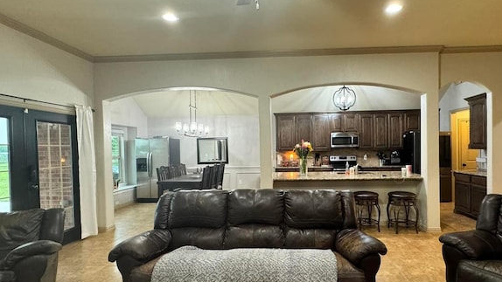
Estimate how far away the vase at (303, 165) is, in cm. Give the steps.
Endpoints: (303, 157), (303, 175)
True span ≈ 32.8 cm
Span in the image = 175 - 157 = 18 px
Focal length ≈ 300 px
Distance = focal length · true span / span in the image = 300 · 32.8 / 18 = 546.7 cm
